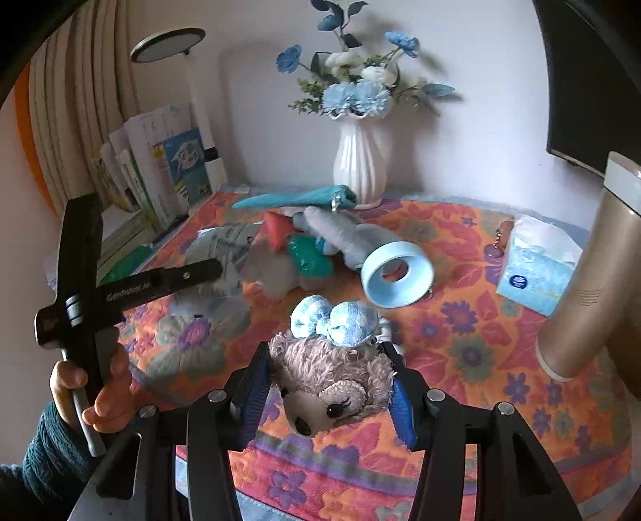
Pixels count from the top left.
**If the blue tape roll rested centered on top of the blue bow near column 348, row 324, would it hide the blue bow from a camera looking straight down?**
Yes.

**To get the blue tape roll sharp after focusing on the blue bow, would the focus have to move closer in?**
No.

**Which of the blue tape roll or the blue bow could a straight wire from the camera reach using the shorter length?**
The blue bow.

